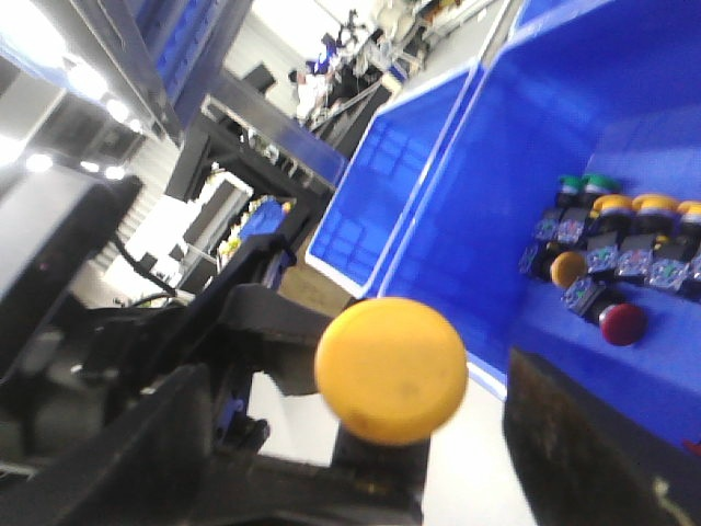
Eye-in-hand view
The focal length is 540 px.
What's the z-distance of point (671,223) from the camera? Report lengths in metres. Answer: Approx. 0.462 m.
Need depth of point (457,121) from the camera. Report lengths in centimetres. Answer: Approx. 63.3 cm.
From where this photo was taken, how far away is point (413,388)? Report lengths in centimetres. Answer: Approx. 12.8 cm.
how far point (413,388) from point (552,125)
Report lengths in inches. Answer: Approx. 21.8 in.
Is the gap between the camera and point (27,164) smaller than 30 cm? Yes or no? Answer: Yes.
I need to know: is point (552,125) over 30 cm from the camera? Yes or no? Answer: Yes.
